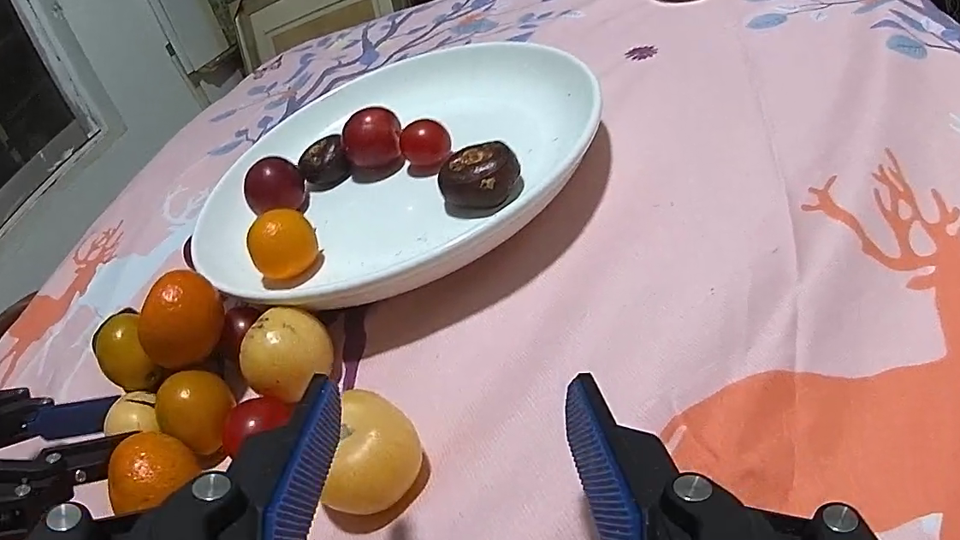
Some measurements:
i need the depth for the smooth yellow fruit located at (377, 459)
6.0 inches
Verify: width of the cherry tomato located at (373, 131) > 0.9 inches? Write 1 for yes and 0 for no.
1
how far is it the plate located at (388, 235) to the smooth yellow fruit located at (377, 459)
5.6 inches
